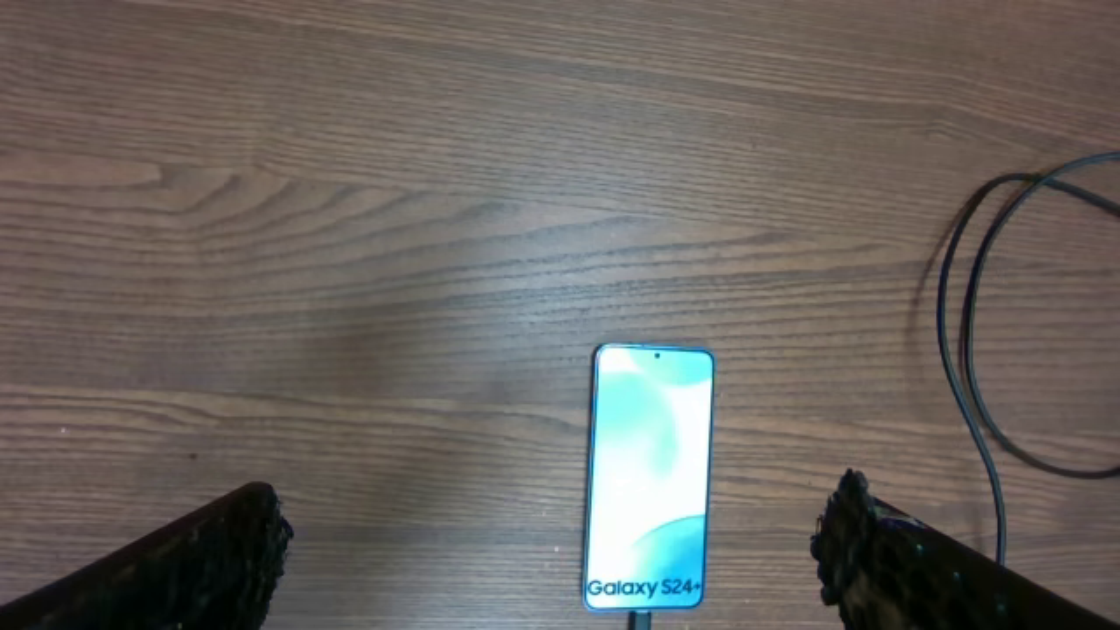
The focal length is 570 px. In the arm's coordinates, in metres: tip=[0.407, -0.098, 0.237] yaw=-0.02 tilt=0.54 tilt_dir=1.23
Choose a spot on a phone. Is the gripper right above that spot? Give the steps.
Phone: pixel (655, 382)
Spot straight below the gripper: (480, 395)
Error right in the image ~ 0.104 m
Error up in the image ~ 0.008 m
Image right, in the arm's axes = (cos(yaw), sin(yaw)) = (cos(-0.02), sin(-0.02)) = (1.000, -0.020)
Image up, in the arm's axes = (-sin(yaw), cos(yaw)) = (0.020, 1.000)
Move = error right * image right + error up * image up = 0.104 * (1.000, -0.020) + 0.008 * (0.020, 1.000) = (0.104, 0.006) m
New position = tip + move = (0.407, -0.098) + (0.104, 0.006) = (0.511, -0.092) m
Distance to move = sqrt(0.104**2 + 0.006**2) = 0.104 m
Lined up (within 0.02 m)? 0.104 >= 0.02, so no
